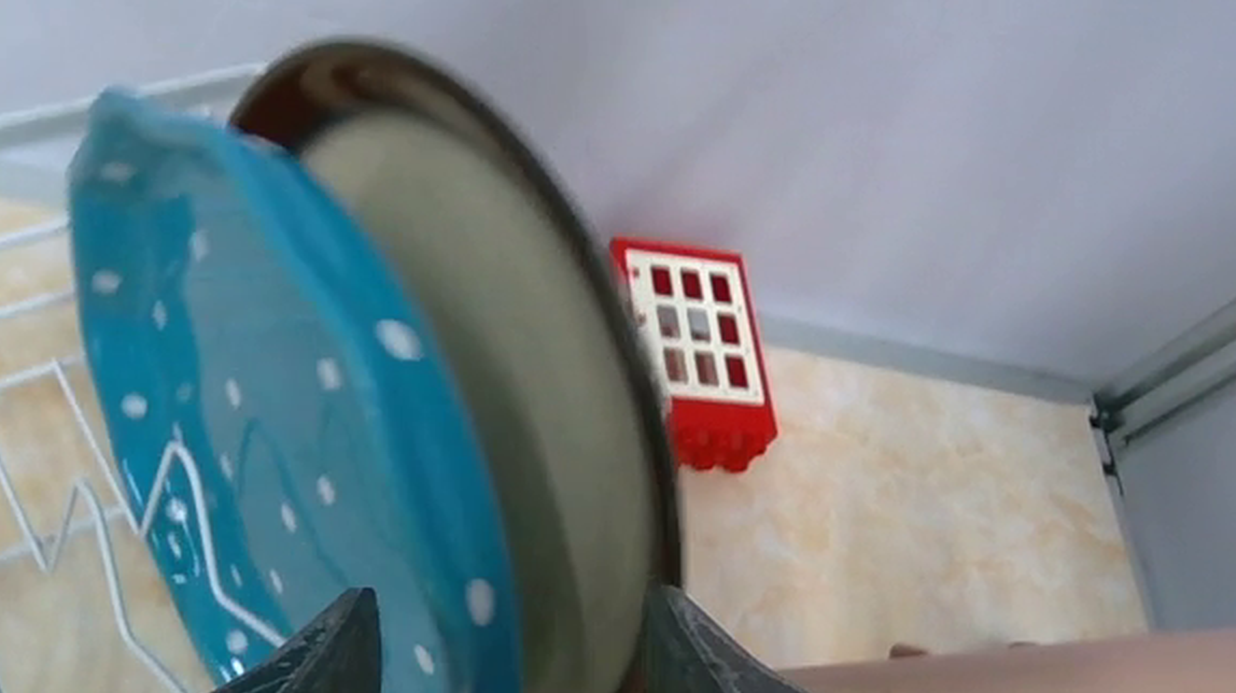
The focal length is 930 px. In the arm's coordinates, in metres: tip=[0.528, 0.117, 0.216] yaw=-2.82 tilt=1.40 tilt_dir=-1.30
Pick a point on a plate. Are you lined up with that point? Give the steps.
Plate: pixel (276, 392)
Going straight down, the gripper lands at: (483, 657)
Offset right in the image ≈ -0.045 m
Offset up in the image ≈ 0.067 m
Image right, in the arm's axes = (cos(yaw), sin(yaw)) = (cos(-2.82), sin(-2.82)) = (-0.949, -0.316)
Image up, in the arm's axes = (-sin(yaw), cos(yaw)) = (0.316, -0.949)
Move = offset right · image right + offset up · image up = -0.045 · (-0.949, -0.316) + 0.067 · (0.316, -0.949) = (0.064, -0.049) m
New position = tip + move = (0.528, 0.117) + (0.064, -0.049) = (0.592, 0.068) m
Distance to move = √(0.064² + (-0.049)²) = 0.081 m
Lined up (within 0.02 m)? 0.081 ≥ 0.02, so no
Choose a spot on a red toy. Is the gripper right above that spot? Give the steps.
Red toy: pixel (690, 289)
Going straight down, the gripper lands at: (483, 657)
Offset right in the image ≈ 0.115 m
Offset up in the image ≈ 0.224 m
Image right, in the arm's axes = (cos(yaw), sin(yaw)) = (cos(-2.82), sin(-2.82)) = (-0.949, -0.316)
Image up, in the arm's axes = (-sin(yaw), cos(yaw)) = (0.316, -0.949)
Move = offset right · image right + offset up · image up = 0.115 · (-0.949, -0.316) + 0.224 · (0.316, -0.949) = (-0.038, -0.249) m
New position = tip + move = (0.528, 0.117) + (-0.038, -0.249) = (0.490, -0.132) m
Distance to move = √((-0.038)² + (-0.249)²) = 0.252 m
Lined up (within 0.02 m)? 0.252 ≥ 0.02, so no
